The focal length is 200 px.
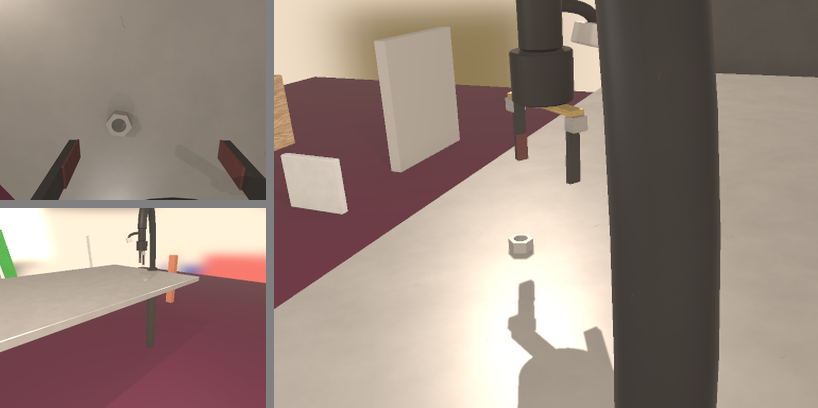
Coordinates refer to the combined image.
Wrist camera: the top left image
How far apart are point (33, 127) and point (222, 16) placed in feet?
0.803

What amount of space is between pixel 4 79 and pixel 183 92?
202mm

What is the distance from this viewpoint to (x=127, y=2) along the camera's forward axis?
0.674 feet

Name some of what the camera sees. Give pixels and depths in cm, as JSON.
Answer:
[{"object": "nut", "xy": [117, 129], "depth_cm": 23.6}]

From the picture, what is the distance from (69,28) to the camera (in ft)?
0.698

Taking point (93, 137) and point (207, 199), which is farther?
point (207, 199)

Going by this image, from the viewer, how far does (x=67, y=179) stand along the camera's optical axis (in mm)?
112

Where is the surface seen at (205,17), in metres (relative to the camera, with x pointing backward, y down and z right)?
(-0.209, -0.085, 0.075)

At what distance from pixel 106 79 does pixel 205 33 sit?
116 mm

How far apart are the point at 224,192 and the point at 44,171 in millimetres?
235

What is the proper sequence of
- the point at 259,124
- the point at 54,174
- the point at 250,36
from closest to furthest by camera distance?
the point at 54,174, the point at 250,36, the point at 259,124

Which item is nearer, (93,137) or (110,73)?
(110,73)

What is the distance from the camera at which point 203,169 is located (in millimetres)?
258

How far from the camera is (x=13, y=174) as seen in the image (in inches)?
10.30

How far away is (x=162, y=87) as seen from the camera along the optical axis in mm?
229

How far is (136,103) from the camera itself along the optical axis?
0.234 meters

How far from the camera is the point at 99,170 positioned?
0.259 meters

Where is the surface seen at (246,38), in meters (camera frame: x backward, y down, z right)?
(-0.214, -0.065, 0.119)
